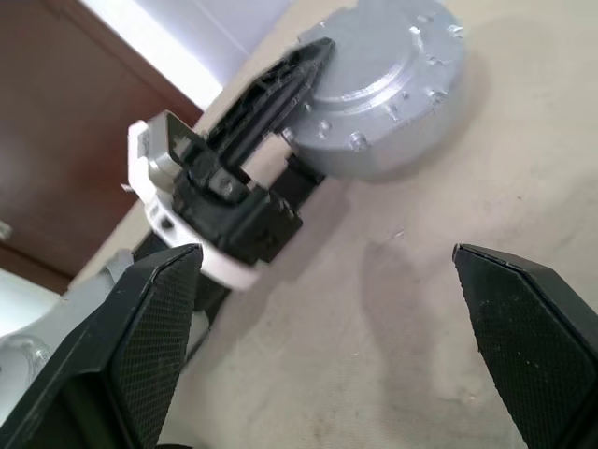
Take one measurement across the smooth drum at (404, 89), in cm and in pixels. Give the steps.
Physical size ≈ 5.6 cm
Opposite edges: (319, 83), (460, 94)
Size in the image = √((460 - 319)² + (94 - 83)²) = 141 px
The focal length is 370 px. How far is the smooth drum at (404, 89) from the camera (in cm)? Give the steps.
Depth = focal length × physical size / size in the image = 370 × 5.6 / 141 = 14.7 cm
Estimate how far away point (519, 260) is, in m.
0.080
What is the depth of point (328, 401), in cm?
15.7
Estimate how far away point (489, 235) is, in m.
0.146
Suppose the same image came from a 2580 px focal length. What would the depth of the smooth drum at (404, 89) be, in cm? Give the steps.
Depth = focal length × physical size / size in the image = 2580 × 5.6 / 141 = 102.5 cm
